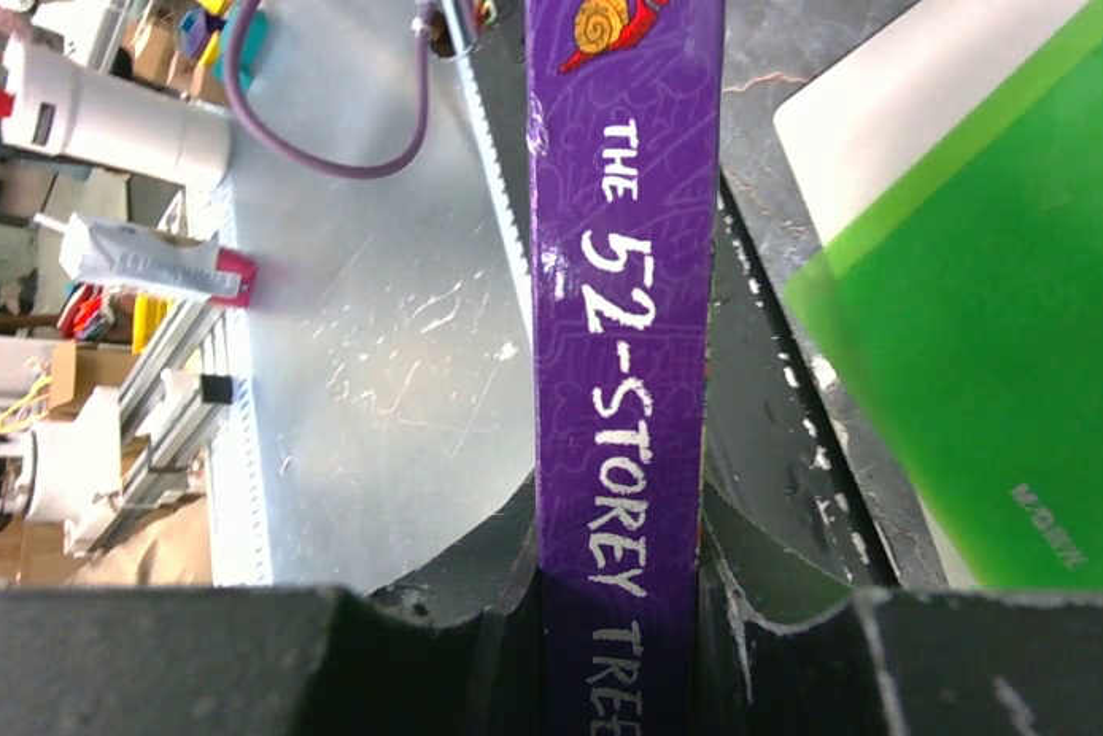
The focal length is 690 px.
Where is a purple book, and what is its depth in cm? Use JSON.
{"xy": [623, 54], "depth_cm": 7.1}
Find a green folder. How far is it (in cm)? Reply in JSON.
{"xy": [1049, 309], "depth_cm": 19.9}
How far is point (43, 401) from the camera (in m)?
2.54
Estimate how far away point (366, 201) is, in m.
0.49
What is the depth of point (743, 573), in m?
0.08
